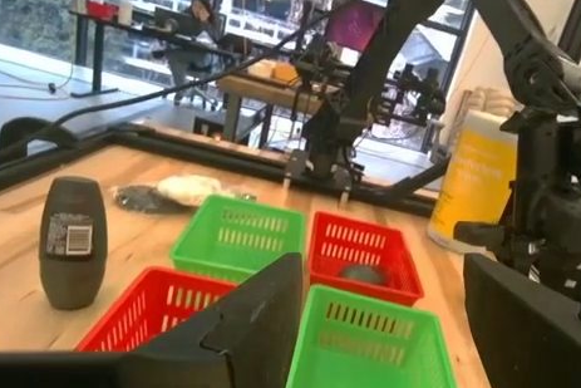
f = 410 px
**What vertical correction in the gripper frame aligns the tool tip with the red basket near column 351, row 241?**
17.0 cm down

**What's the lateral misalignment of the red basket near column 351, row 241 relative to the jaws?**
1.3 cm to the left

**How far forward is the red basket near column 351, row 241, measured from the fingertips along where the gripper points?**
37.0 cm

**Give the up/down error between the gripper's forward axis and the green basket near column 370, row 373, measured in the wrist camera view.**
20.2 cm down

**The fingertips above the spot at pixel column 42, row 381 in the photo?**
yes

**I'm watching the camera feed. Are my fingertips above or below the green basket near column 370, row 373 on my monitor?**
above

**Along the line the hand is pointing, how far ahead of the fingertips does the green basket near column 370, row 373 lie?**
17.8 cm

